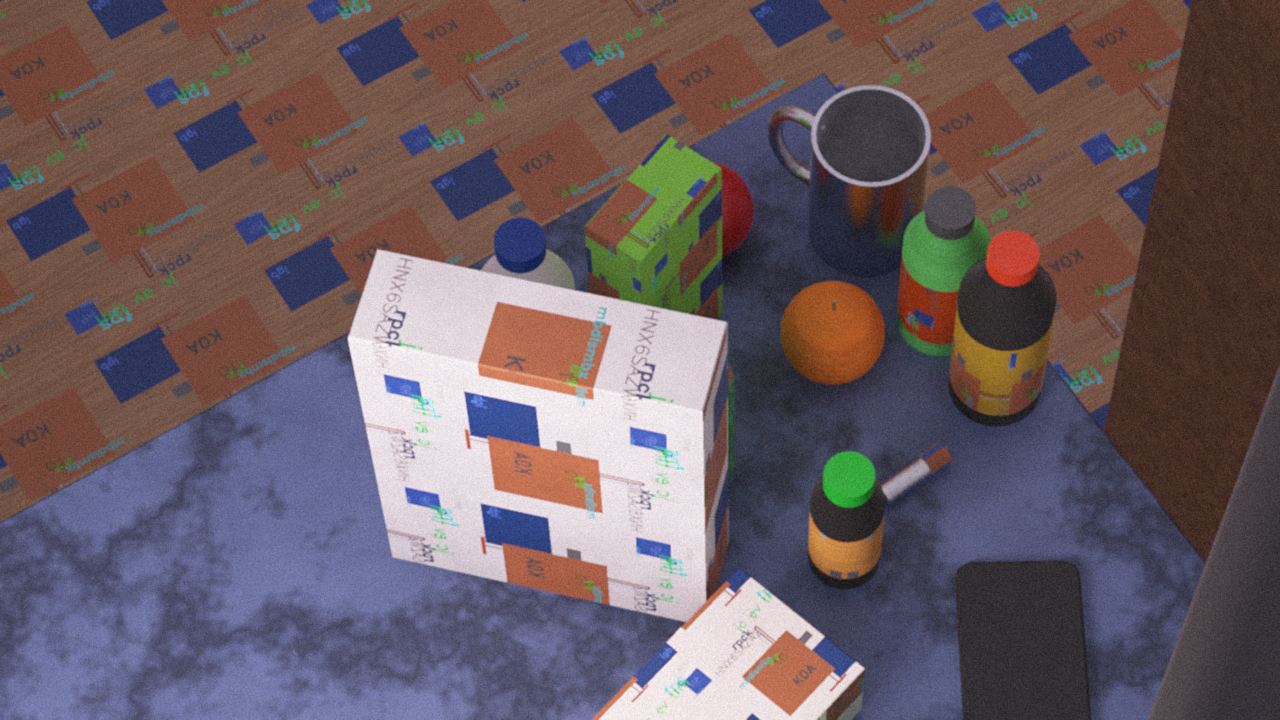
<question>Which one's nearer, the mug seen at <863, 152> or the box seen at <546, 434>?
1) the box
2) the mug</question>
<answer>1)</answer>
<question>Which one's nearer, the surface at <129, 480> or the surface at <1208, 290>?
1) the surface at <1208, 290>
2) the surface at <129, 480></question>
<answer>2)</answer>
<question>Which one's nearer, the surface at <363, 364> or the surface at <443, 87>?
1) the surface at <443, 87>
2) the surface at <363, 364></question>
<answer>2)</answer>
